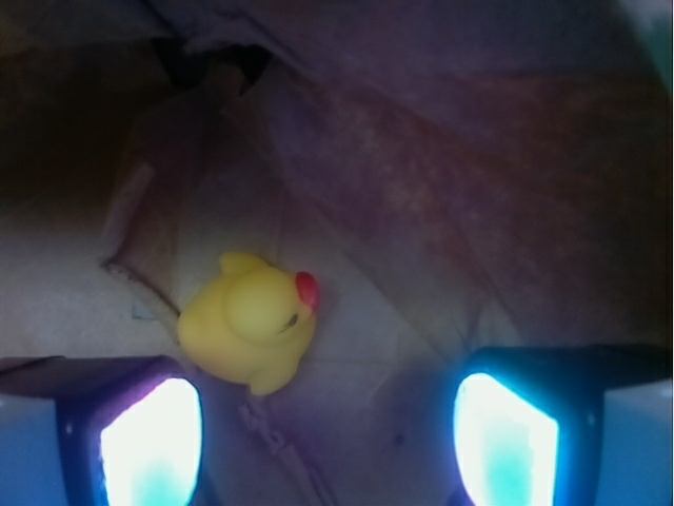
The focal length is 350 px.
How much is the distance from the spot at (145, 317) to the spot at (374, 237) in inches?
roughly 2.7 inches
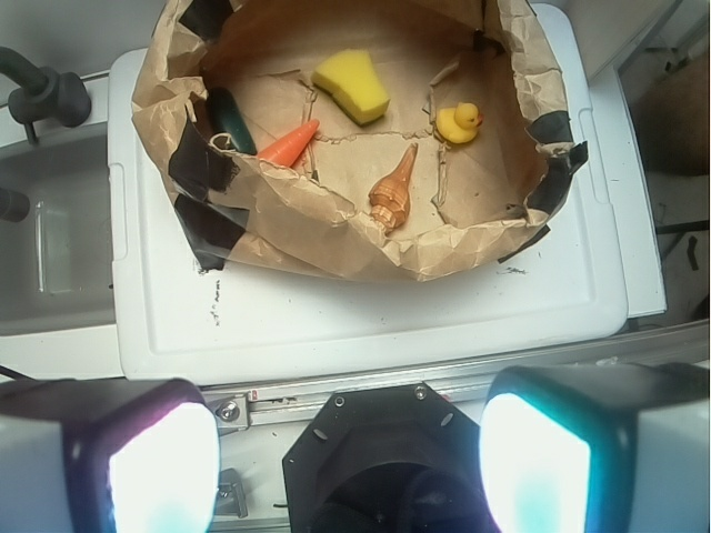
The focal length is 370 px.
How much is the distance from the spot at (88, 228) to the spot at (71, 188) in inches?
roughly 1.6 inches
